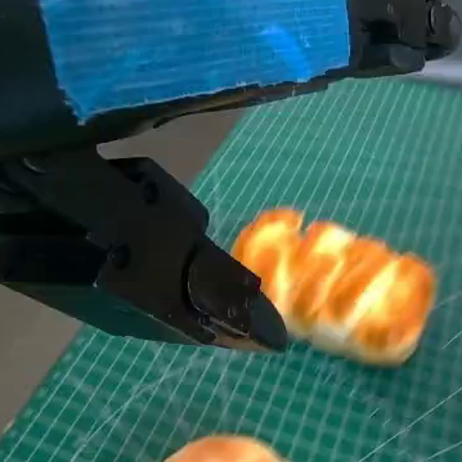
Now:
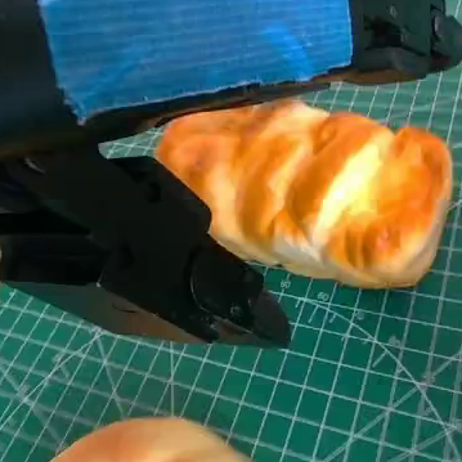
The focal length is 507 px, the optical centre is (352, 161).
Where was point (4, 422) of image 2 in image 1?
[92, 435]
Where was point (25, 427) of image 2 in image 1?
[111, 440]
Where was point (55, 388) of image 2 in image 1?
[133, 411]
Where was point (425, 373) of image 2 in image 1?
[402, 426]
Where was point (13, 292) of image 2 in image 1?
[93, 335]
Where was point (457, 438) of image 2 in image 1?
out of view
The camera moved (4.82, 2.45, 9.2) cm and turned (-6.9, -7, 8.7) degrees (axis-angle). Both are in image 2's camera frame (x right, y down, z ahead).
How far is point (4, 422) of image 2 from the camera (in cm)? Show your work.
Same point in image 1: (92, 435)
Lens distortion: too large to triangulate
Estimated depth ~ 17.8 cm
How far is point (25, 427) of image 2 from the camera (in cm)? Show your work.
Same point in image 1: (111, 440)
Lens distortion: too large to triangulate
Estimated depth ~ 17.5 cm
